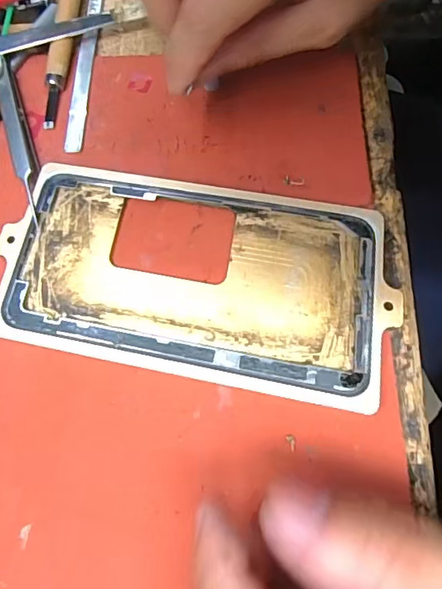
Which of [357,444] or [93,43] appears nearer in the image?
[357,444]

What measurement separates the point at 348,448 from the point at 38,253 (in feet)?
0.51

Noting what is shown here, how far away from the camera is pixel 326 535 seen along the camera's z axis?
0.514ft

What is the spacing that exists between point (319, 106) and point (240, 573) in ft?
0.66

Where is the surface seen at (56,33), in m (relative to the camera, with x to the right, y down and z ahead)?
(-0.091, -0.145, 0.237)

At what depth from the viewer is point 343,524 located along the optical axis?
15.8 centimetres

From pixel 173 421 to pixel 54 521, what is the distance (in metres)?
0.06

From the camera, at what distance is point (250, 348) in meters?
0.21

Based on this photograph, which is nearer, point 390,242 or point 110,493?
point 110,493

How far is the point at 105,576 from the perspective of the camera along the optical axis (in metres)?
0.20

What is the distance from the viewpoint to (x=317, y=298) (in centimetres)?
22.1

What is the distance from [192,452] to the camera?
210 millimetres

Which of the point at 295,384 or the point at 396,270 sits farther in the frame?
the point at 396,270

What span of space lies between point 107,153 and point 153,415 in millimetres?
125

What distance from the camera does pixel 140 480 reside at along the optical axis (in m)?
0.21

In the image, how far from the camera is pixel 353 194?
0.762ft

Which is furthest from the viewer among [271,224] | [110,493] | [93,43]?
[93,43]

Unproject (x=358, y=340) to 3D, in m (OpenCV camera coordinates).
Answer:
(0.055, 0.015, 0.214)

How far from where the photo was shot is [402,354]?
223 millimetres

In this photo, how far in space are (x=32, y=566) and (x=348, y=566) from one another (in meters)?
0.12

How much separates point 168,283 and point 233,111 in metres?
0.10

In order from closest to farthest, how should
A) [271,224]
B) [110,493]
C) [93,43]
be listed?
[110,493] → [271,224] → [93,43]

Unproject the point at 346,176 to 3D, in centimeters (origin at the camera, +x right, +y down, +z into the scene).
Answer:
(6.0, -6.0, 23.6)
